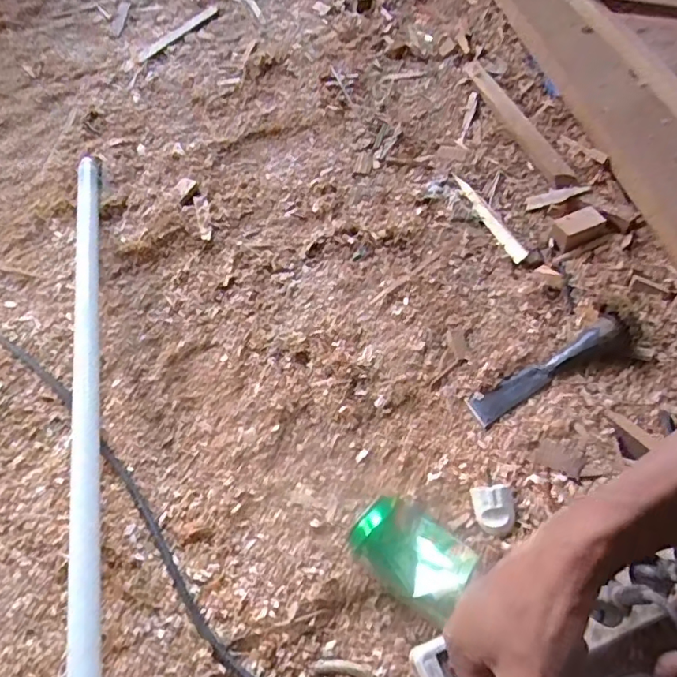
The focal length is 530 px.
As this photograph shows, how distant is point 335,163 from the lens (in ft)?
2.51

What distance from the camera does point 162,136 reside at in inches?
32.06

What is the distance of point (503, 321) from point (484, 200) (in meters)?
0.18

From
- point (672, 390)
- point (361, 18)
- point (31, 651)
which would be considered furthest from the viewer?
point (361, 18)

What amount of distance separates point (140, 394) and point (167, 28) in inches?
30.68

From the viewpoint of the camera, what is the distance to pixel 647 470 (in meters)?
0.30

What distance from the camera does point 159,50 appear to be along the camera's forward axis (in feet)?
3.18

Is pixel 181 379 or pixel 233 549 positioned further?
pixel 181 379

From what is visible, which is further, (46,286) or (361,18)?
(361,18)

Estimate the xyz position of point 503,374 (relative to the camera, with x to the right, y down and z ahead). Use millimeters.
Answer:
(175, 38, 566)

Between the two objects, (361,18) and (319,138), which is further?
(361,18)

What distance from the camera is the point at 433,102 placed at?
0.83m

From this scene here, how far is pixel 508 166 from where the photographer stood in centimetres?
73.1

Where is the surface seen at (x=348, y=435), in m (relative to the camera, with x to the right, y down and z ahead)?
(0.010, 0.102, 0.558)

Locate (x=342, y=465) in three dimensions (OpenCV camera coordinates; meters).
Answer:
(0.004, 0.129, 0.542)

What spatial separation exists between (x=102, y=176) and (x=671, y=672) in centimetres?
83.8

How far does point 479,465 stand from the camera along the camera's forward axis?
52.5cm

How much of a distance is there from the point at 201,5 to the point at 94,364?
829mm

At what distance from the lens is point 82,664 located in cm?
43.2

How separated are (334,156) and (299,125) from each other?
0.09 m

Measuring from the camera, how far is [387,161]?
75.8 cm

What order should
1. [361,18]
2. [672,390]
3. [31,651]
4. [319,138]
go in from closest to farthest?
[31,651] → [672,390] → [319,138] → [361,18]

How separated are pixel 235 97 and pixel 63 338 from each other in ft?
1.59
